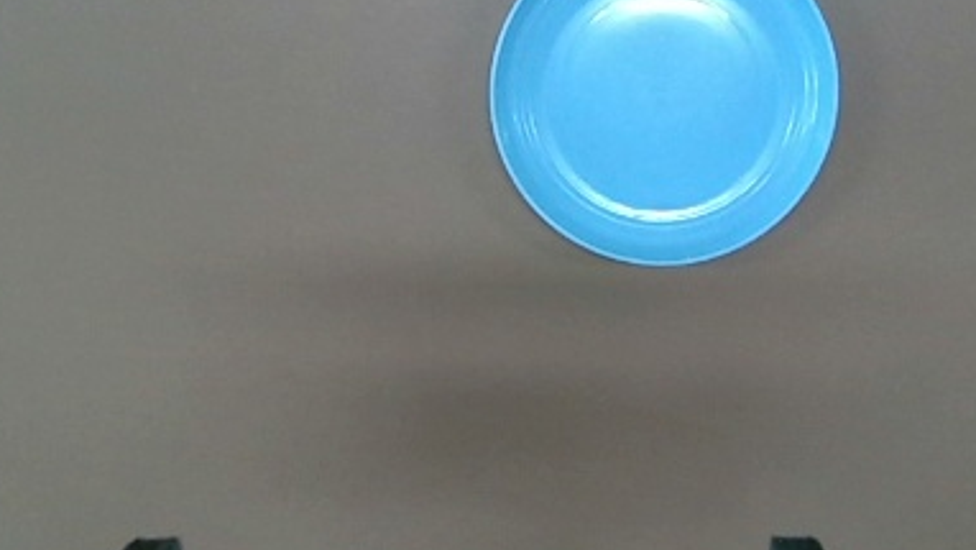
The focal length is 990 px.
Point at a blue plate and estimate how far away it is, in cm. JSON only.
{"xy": [668, 83], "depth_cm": 58.1}
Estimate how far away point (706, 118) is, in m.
0.58
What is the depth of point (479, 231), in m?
0.61
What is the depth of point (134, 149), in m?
0.61
